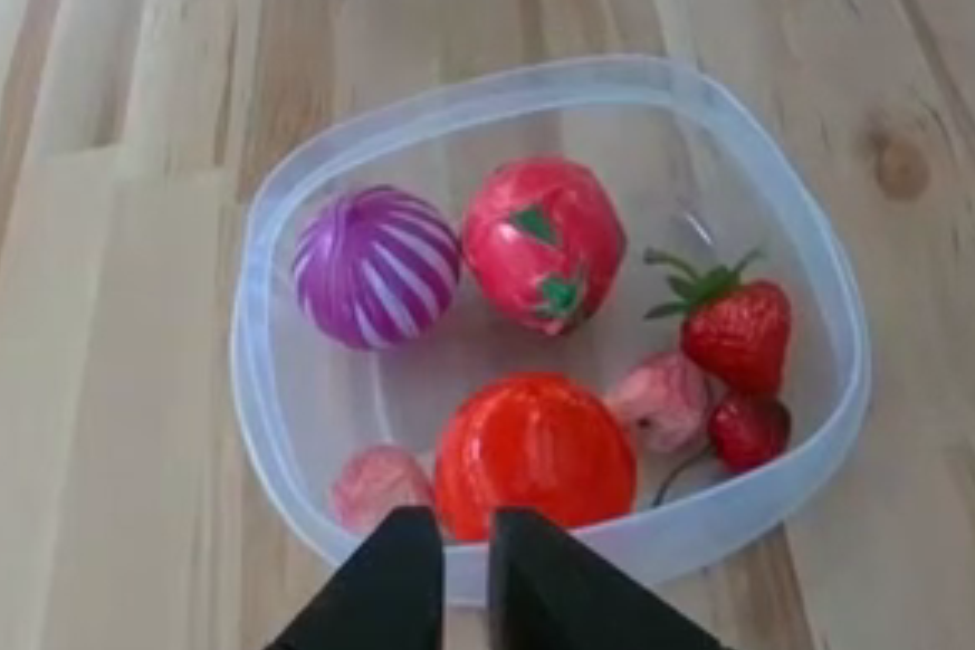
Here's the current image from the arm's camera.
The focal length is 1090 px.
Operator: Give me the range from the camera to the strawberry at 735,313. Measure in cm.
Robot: Depth: 32 centimeters.
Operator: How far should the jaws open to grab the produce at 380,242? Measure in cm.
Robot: Around 5 centimeters across.
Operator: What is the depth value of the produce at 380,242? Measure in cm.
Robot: The depth is 32 centimeters.
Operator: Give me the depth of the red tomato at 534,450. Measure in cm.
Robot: About 29 centimeters from the camera.
